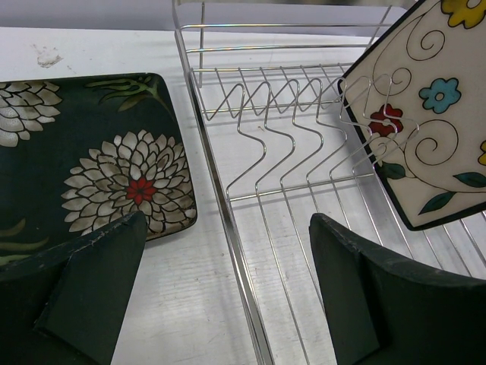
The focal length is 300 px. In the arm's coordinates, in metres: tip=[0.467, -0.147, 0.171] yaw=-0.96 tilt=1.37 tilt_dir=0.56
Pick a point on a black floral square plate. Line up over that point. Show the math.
Black floral square plate: at (92, 147)
Spot straight below the gripper: (195, 277)
Offset right in the image ≈ -0.117 m
Offset up in the image ≈ 0.122 m
Image right, in the arm's axes = (cos(yaw), sin(yaw)) = (cos(-0.96), sin(-0.96)) = (0.574, -0.819)
Image up, in the arm's axes = (-sin(yaw), cos(yaw)) = (0.819, 0.574)
Move = offset right · image right + offset up · image up = -0.117 · (0.574, -0.819) + 0.122 · (0.819, 0.574) = (0.033, 0.166) m
Goal = tip + move = (0.467, -0.147) + (0.033, 0.166) = (0.500, 0.019) m
Length of the move = √(0.033² + 0.166²) = 0.169 m
Lined up before the move (within 0.02 m)? 0.169 ≥ 0.02, so no
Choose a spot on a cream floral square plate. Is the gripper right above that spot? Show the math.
Cream floral square plate: at (422, 131)
Spot straight below the gripper: (195, 277)
Offset right in the image ≈ 0.218 m
Offset up in the image ≈ 0.139 m
Image right, in the arm's axes = (cos(yaw), sin(yaw)) = (cos(-0.96), sin(-0.96)) = (0.574, -0.819)
Image up, in the arm's axes = (-sin(yaw), cos(yaw)) = (0.819, 0.574)
Move = offset right · image right + offset up · image up = 0.218 · (0.574, -0.819) + 0.139 · (0.819, 0.574) = (0.239, -0.099) m
Goal = tip + move = (0.467, -0.147) + (0.239, -0.099) = (0.706, -0.246) m
Length of the move = √(0.239² + (-0.099)²) = 0.259 m
Lined up (within 0.02 m)? 0.259 ≥ 0.02, so no
